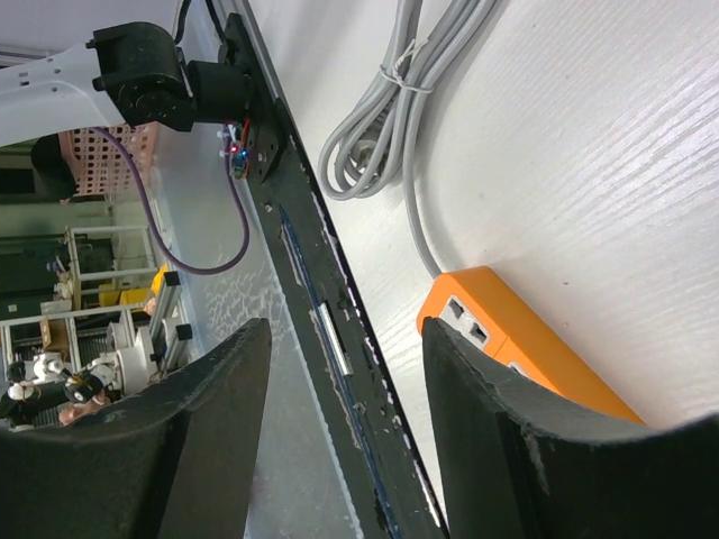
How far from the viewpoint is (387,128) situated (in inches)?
12.25

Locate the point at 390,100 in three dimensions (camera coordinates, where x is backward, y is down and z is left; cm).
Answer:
(-31.0, -10.8, -2.0)

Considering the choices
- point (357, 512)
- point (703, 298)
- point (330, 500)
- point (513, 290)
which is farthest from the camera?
point (330, 500)

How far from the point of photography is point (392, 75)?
0.285 m

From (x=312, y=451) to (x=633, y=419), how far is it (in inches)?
13.76

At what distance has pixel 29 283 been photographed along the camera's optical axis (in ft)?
14.611

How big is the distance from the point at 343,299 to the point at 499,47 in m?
0.233

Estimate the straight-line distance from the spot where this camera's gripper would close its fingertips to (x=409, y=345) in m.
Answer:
0.212

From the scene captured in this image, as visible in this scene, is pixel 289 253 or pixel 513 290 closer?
pixel 513 290

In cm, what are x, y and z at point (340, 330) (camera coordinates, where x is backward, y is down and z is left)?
(-43.0, 5.4, 1.7)

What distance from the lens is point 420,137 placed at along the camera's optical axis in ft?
1.059

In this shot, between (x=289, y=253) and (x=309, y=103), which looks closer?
(x=309, y=103)

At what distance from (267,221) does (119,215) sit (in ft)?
17.101

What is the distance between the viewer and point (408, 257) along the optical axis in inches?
13.61

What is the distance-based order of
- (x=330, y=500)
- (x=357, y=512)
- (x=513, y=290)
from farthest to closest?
1. (x=330, y=500)
2. (x=357, y=512)
3. (x=513, y=290)

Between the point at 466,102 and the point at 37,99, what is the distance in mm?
375

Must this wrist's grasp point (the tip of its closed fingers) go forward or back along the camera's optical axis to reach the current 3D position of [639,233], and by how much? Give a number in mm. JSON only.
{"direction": "forward", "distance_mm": 64}

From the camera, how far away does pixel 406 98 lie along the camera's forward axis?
0.963 feet

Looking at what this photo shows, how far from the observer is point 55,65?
0.427 metres

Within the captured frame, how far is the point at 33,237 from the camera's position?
4.645 metres

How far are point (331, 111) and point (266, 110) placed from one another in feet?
0.376

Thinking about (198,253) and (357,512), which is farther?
(198,253)

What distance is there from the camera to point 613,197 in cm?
22.2

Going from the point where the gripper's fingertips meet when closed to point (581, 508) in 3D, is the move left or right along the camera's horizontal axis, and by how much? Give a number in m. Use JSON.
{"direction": "right", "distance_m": 0.030}

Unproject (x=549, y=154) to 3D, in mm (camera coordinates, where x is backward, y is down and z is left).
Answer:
(-245, -58, -96)

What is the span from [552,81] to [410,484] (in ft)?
0.961

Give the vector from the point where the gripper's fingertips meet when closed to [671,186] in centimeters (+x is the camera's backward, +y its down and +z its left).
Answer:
(-5.2, -5.1, -13.3)
